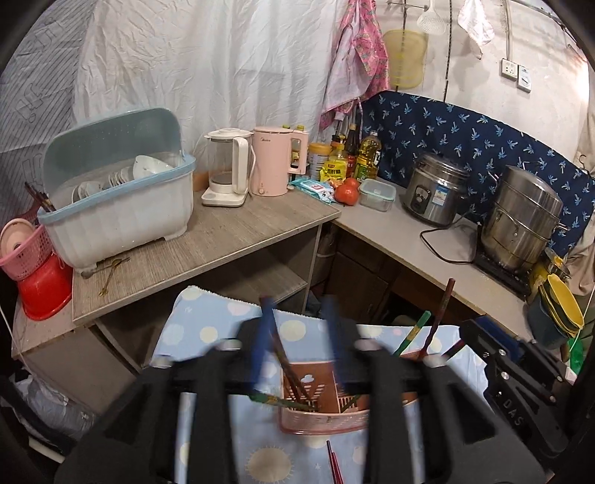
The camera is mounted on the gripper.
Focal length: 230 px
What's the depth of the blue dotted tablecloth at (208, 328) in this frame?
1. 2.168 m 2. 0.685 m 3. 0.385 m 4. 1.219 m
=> 3. 0.385 m
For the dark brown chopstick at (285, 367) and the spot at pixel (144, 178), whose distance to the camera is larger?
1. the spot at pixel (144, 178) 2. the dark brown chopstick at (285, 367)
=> 1. the spot at pixel (144, 178)
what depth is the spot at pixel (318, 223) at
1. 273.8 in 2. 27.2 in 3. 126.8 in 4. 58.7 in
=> 2. 27.2 in
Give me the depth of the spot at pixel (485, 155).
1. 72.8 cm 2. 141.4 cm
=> 1. 72.8 cm
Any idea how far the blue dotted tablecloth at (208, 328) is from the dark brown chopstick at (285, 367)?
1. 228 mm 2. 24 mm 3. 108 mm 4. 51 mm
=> 1. 228 mm
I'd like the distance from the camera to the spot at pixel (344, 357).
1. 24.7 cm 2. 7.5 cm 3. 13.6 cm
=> 2. 7.5 cm
